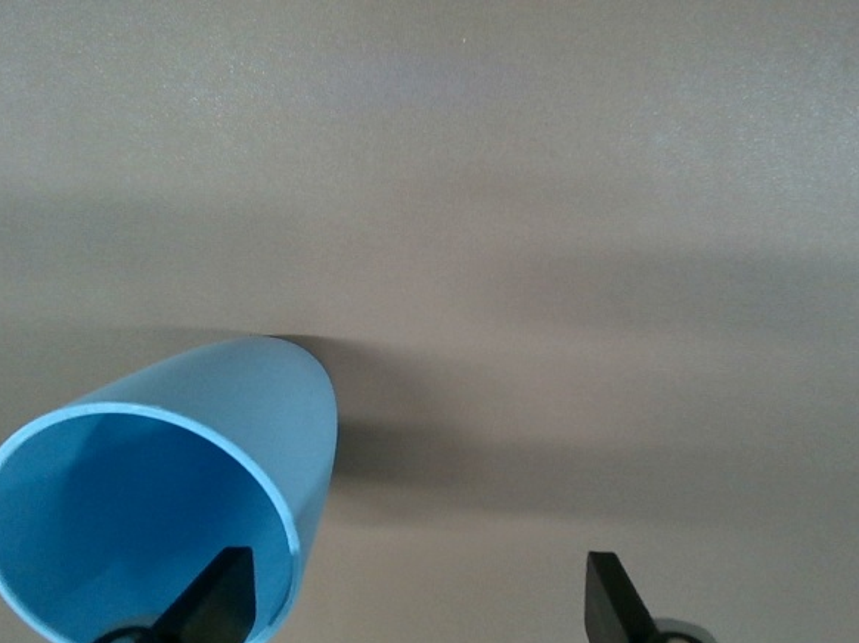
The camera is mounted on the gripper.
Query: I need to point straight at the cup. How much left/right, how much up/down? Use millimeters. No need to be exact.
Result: Left: 92 millimeters; up: 13 millimeters
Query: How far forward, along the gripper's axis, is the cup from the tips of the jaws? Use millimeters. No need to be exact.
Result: 62 millimeters
